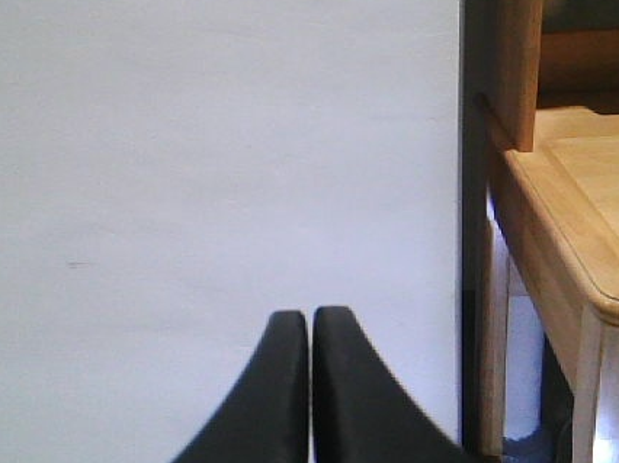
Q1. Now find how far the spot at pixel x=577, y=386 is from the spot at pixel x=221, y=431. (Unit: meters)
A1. 0.579

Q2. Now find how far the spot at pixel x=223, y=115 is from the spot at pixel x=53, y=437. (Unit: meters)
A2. 0.525

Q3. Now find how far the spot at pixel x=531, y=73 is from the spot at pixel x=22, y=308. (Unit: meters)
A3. 0.654

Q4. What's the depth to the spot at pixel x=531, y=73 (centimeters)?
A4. 73.8

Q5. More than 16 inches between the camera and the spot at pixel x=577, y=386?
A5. yes

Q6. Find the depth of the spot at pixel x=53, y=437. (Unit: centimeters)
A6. 99.7

